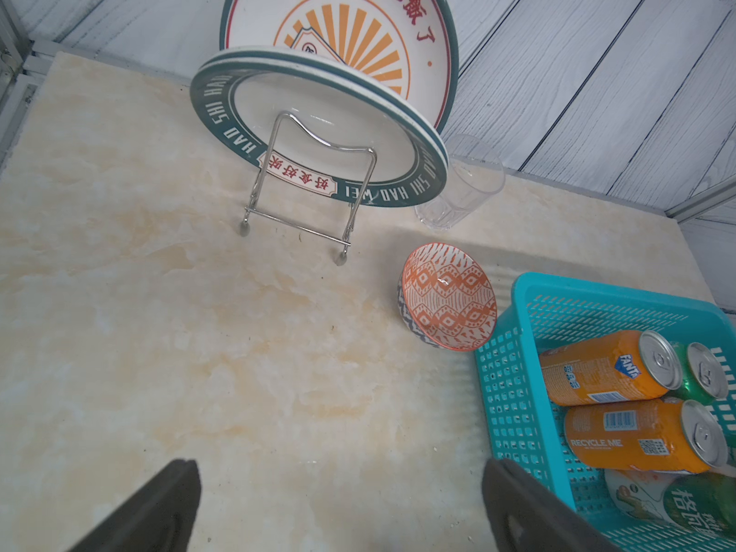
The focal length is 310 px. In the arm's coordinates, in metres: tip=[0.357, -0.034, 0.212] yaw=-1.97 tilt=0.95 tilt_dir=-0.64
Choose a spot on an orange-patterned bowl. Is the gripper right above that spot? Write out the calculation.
Orange-patterned bowl: pixel (445, 290)
Where the gripper would land: (259, 452)
Offset right in the image ≈ 0.203 m
Offset up in the image ≈ 0.160 m
Image right, in the arm's axes = (cos(yaw), sin(yaw)) = (cos(-1.97), sin(-1.97)) = (-0.389, -0.921)
Image up, in the arm's axes = (-sin(yaw), cos(yaw)) = (0.921, -0.389)
Move = offset right × image right + offset up × image up = 0.203 × (-0.389, -0.921) + 0.160 × (0.921, -0.389) = (0.068, -0.249) m
Goal = tip + move = (0.357, -0.034) + (0.068, -0.249) = (0.425, -0.283) m
Distance to move = √(0.068² + (-0.249)²) = 0.258 m
Lined up (within 0.02 m)? 0.258 ≥ 0.02, so no
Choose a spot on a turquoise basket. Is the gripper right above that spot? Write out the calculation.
Turquoise basket: pixel (562, 311)
Where the gripper would land: (259, 452)
Offset right in the image ≈ 0.314 m
Offset up in the image ≈ 0.130 m
Image right, in the arm's axes = (cos(yaw), sin(yaw)) = (cos(-1.97), sin(-1.97)) = (-0.389, -0.921)
Image up, in the arm's axes = (-sin(yaw), cos(yaw)) = (0.921, -0.389)
Move = offset right × image right + offset up × image up = 0.314 × (-0.389, -0.921) + 0.130 × (0.921, -0.389) = (-0.002, -0.340) m
Goal = tip + move = (0.357, -0.034) + (-0.002, -0.340) = (0.355, -0.374) m
Distance to move = √((-0.002)² + (-0.340)²) = 0.340 m
Lined up (within 0.02 m)? 0.340 ≥ 0.02, so no
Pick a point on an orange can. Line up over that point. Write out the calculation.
Orange can: pixel (620, 366)
Where the gripper would land: (259, 452)
Offset right in the image ≈ 0.327 m
Offset up in the image ≈ 0.067 m
Image right, in the arm's axes = (cos(yaw), sin(yaw)) = (cos(-1.97), sin(-1.97)) = (-0.389, -0.921)
Image up, in the arm's axes = (-sin(yaw), cos(yaw)) = (0.921, -0.389)
Move = offset right × image right + offset up × image up = 0.327 × (-0.389, -0.921) + 0.067 × (0.921, -0.389) = (-0.065, -0.327) m
Goal = tip + move = (0.357, -0.034) + (-0.065, -0.327) = (0.292, -0.361) m
Distance to move = √((-0.065)² + (-0.327)²) = 0.333 m
Already lined up (within 0.02 m)? 0.333 ≥ 0.02, so no
